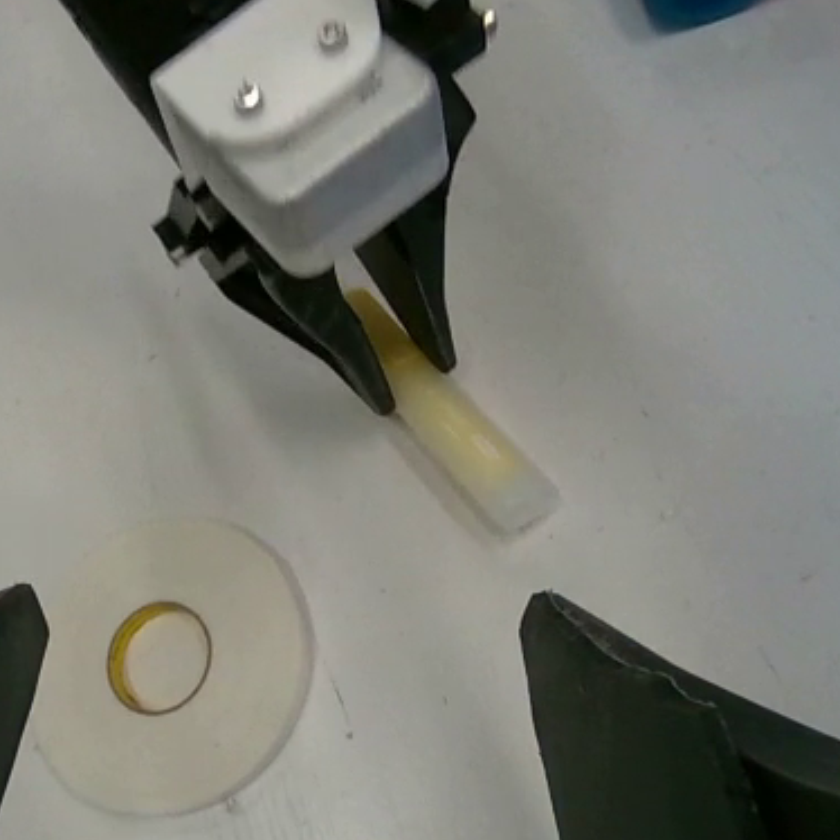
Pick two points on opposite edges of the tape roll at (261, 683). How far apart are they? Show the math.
Physical size: about 10.9 cm
Opposite edges: (153, 816), (202, 519)
Size in pixels = sqrt((202 - 153)^2 + (816 - 519)^2) = 301 px
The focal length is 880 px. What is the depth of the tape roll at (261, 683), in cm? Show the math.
Depth = focal length * physical size / size in pixels = 880 * 10.9 / 301 = 31.9 cm
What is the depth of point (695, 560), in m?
0.29
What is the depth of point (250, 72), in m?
0.16
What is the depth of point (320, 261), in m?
0.18
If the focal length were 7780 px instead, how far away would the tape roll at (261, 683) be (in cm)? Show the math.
Depth = focal length * physical size / size in pixels = 7780 * 10.9 / 301 = 281.7 cm
